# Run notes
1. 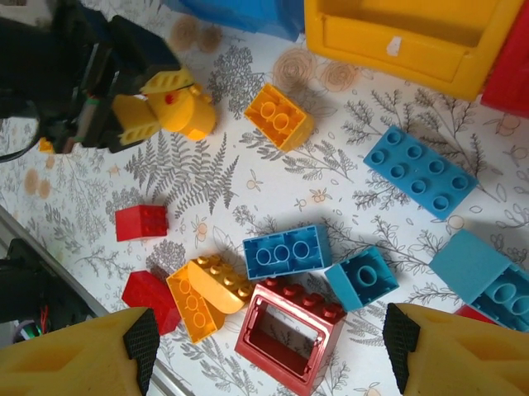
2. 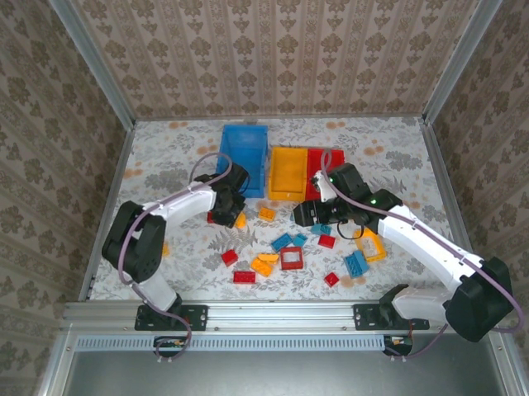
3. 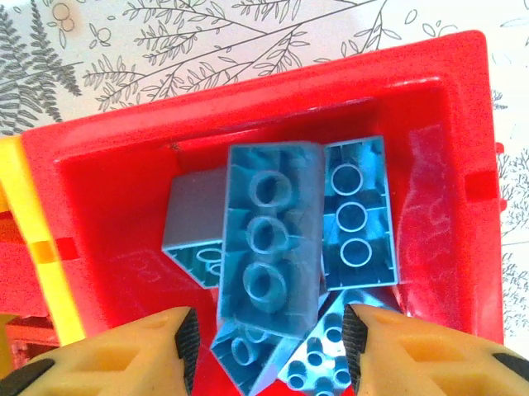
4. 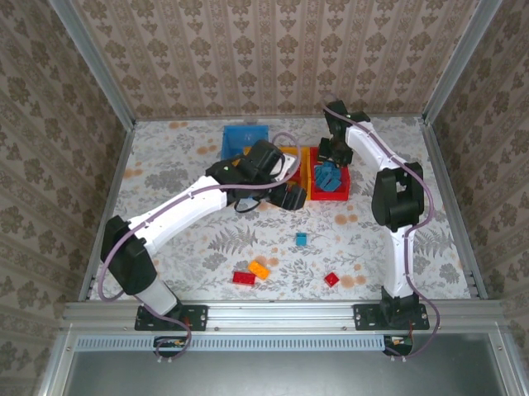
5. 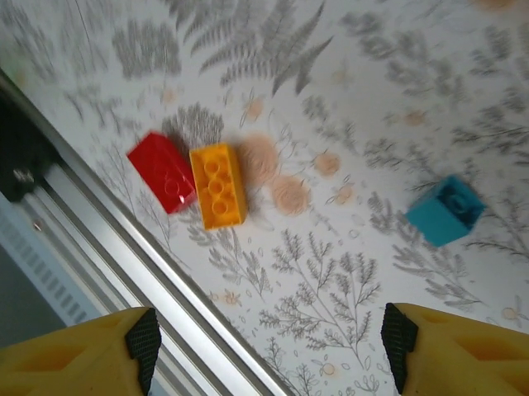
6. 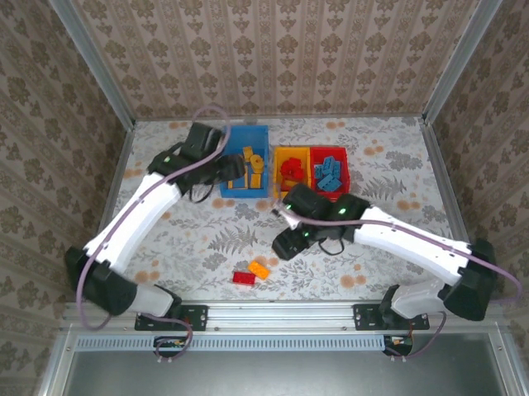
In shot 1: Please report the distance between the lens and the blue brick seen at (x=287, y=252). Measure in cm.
25.0
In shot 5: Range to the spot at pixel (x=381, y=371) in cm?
24.5
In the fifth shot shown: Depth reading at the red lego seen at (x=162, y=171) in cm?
25.8
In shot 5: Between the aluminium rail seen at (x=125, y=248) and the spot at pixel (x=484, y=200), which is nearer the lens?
spot at pixel (x=484, y=200)
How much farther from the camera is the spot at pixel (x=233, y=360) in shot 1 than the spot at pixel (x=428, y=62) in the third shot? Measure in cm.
21.1
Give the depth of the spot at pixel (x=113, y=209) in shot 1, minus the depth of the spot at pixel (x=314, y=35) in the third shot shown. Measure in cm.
23.4
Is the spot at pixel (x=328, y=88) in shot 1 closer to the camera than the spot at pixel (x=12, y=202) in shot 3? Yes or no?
no
